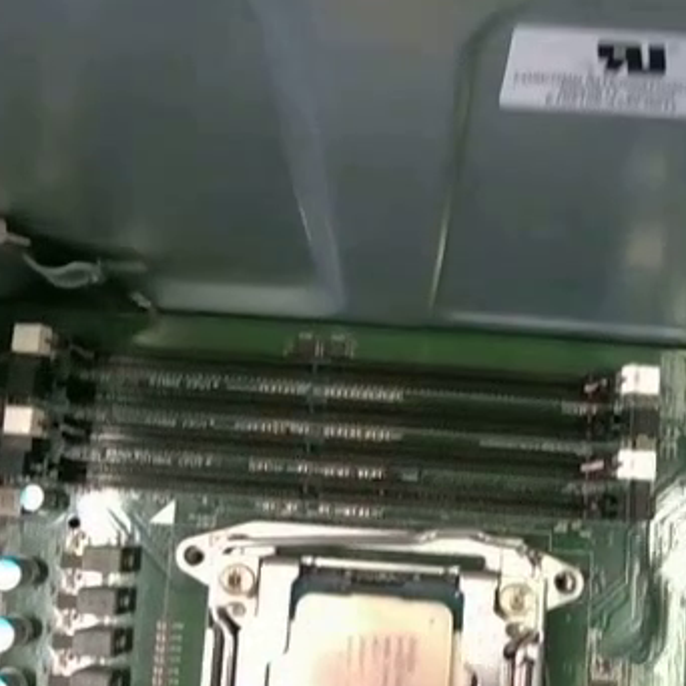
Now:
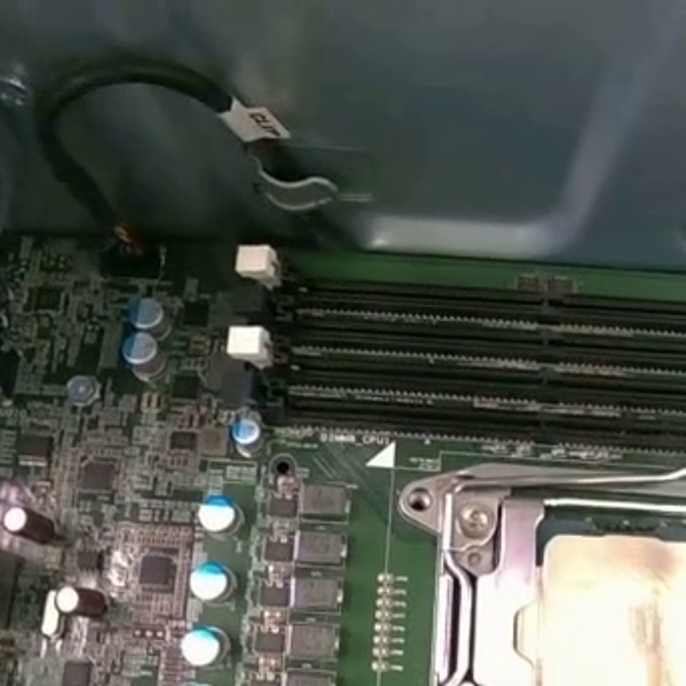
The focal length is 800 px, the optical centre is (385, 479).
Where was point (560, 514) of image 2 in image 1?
[318, 571]
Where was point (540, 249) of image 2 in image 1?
[315, 311]
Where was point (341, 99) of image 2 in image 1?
[69, 214]
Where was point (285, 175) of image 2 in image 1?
[54, 259]
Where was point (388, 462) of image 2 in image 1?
[168, 518]
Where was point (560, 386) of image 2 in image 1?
[327, 448]
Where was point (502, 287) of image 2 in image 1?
[280, 349]
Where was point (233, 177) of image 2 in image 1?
[3, 262]
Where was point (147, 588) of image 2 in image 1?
out of view
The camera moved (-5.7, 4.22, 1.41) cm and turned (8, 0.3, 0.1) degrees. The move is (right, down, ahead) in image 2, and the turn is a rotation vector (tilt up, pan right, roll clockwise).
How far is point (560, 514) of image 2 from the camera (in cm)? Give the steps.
Match in image 1: (318, 571)
Lens distortion: small
Without the rotation = (318, 571) rotated by (-8, -0.3, -0.1) degrees = (312, 687)
Parallax in x = 312 - 560 = -248 px
Pixels from centre = 312 - 385 = -73 px
Depth = (focal length * move right - pixels from centre * move ahead) / parallax = (800 * (-5.7) - (-73) * 1.41) / (-248) = (-4560 - (-102.93)) / (-248) = -4457.07 / (-248) = 18.0 cm
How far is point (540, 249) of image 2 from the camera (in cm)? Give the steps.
Match in image 1: (315, 311)
Lens distortion: small
Without the rotation = (315, 311) rotated by (-8, -0.3, -0.1) degrees = (312, 425)
Parallax in x = 312 - 540 = -228 px
Pixels from centre = 312 - 385 = -73 px
Depth = (focal length * move right - pixels from centre * move ahead) / parallax = (800 * (-5.7) - (-73) * 1.41) / (-228) = (-4560 - (-102.93)) / (-228) = -4457.07 / (-228) = 19.5 cm
